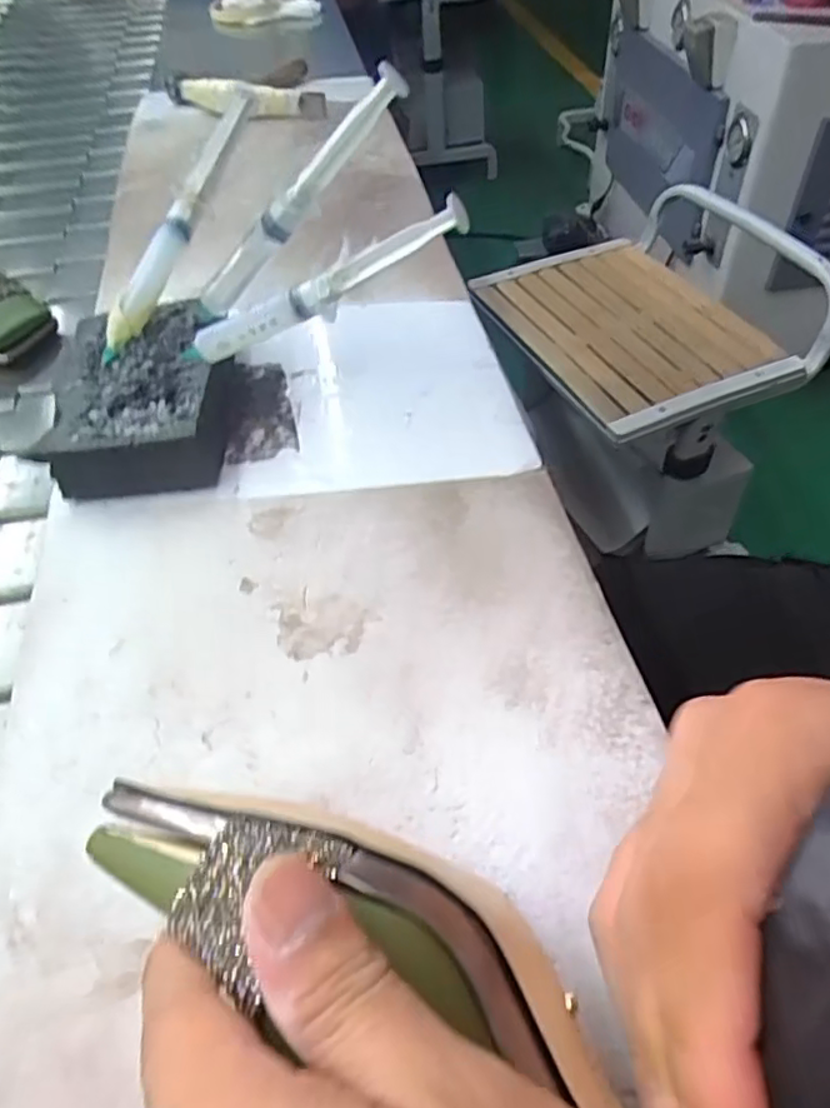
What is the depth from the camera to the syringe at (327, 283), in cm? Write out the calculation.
Opposite edges: (183, 361), (466, 209)
True size across the line of sight ≈ 15.3 cm
Size in pixels = √((466 - 183)² + (361 - 209)²) = 321 px
Focal length ≈ 710 px
Distance from the camera = focal length × true size / size in pixels = 710 × 15.3 / 321 = 33.8 cm
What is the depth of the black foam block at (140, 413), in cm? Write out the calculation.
Opposite edges: (21, 452), (226, 452)
True size across the line of sight ≈ 11.1 cm
Size in pixels = 226 - 21 = 205 px
Distance from the camera = focal length × true size / size in pixels = 710 × 11.1 / 205 = 38.4 cm
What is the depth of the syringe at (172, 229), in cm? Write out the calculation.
Opposite edges: (254, 96), (104, 362)
True size across the line of sight ≈ 16.7 cm
Size in pixels = √((254 - 104)² + (362 - 96)²) = 305 px
Distance from the camera = focal length × true size / size in pixels = 710 × 16.7 / 305 = 38.9 cm
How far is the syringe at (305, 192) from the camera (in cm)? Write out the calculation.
Opposite edges: (399, 73), (200, 323)
True size across the line of sight ≈ 15.8 cm
Size in pixels = √((399 - 200)² + (323 - 73)²) = 320 px
Distance from the camera = focal length × true size / size in pixels = 710 × 15.8 / 320 = 35.1 cm
